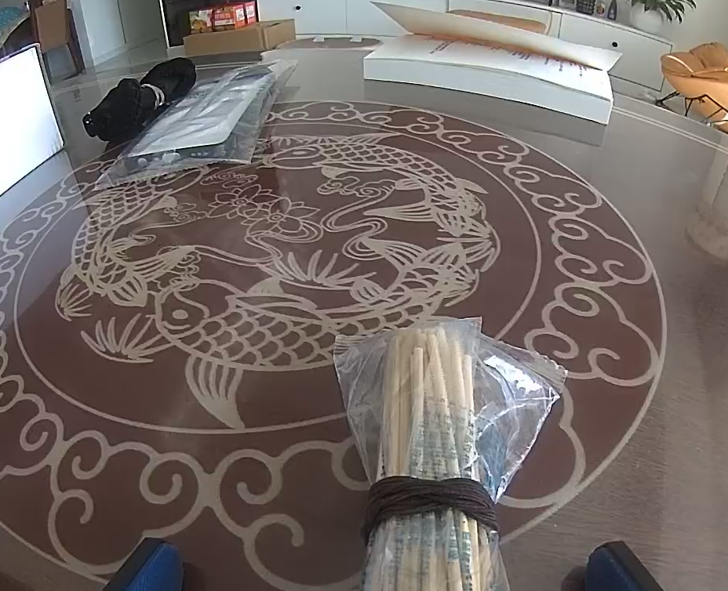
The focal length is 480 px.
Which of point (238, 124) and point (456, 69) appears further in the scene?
point (456, 69)

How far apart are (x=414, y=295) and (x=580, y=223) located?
108mm

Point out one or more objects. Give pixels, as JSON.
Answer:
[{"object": "glass-topped table", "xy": [726, 354]}]

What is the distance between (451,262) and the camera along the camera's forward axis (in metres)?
0.206

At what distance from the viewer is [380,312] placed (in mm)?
184

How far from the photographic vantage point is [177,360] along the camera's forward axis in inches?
6.67

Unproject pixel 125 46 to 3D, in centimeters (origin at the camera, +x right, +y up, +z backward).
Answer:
(-225.8, 255.3, -383.4)

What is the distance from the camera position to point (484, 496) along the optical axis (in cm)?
9.4

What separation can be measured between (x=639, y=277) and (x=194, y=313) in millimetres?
198

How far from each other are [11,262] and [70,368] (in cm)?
12.7

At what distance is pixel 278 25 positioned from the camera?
8.532ft

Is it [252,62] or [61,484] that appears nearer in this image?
[61,484]

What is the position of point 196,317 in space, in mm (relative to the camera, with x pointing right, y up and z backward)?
(-67, -7, -187)

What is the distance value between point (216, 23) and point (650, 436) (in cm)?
327.1

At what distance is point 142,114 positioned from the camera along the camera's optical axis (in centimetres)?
32.2

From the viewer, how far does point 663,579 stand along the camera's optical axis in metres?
0.101

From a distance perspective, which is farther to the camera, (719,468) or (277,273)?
(277,273)

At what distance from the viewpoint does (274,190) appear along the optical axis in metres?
0.260
